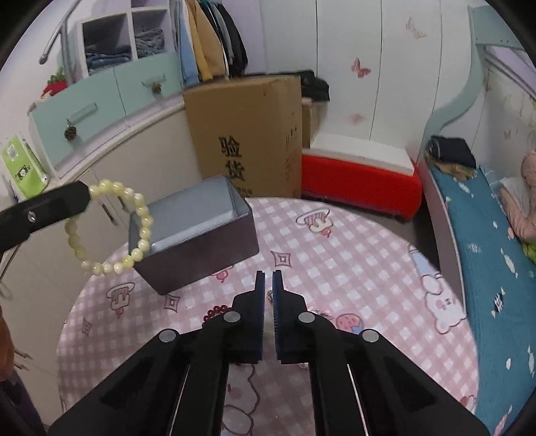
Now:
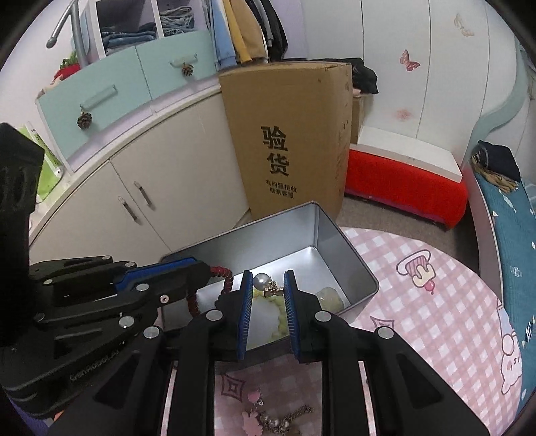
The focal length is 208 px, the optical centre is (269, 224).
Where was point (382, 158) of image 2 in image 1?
[333, 160]
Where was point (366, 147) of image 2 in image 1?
[319, 151]
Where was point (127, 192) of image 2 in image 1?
[105, 195]
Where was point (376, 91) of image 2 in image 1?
[328, 99]
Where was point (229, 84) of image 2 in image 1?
[191, 101]
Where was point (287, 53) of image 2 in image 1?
[248, 69]
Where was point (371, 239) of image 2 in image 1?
[278, 203]
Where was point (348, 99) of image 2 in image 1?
[295, 108]
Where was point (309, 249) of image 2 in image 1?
[230, 212]
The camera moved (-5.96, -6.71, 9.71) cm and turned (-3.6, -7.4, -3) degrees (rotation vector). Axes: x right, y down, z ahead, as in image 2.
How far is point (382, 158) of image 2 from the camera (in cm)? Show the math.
Same point in image 1: (333, 160)
Lens distortion: too large to triangulate
Depth by eye ≈ 92.2 cm
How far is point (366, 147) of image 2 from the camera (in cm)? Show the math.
Same point in image 1: (319, 151)
Lens distortion: too large to triangulate
Depth by eye ≈ 95.5 cm
